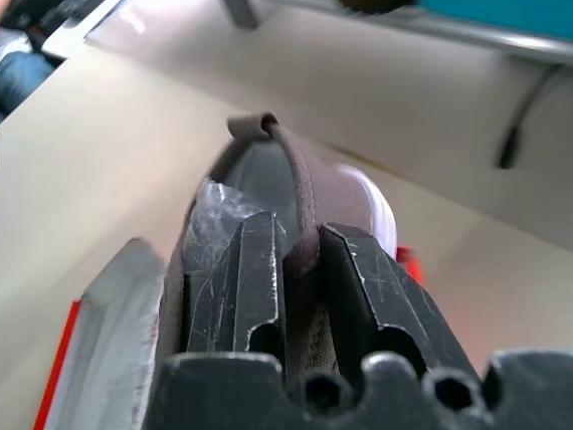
point column 494, row 41 or point column 54, row 208 nearer to camera
Point column 494, row 41.
How much distance separates the camera from point column 111, row 309 (centimetres)?
30.2 cm.
Out of point column 308, row 239 and point column 364, row 312, which is closer in?
Point column 364, row 312.
how far away is point column 225, row 38 from the camera in this shot
I need it in centimetres.
48.9 cm.
What's the depth to point column 310, row 209 (centimetres)?
10.2 cm.
Quick check: how far is point column 111, row 309 from point column 364, row 312 (centimetres)?
28.4 cm.
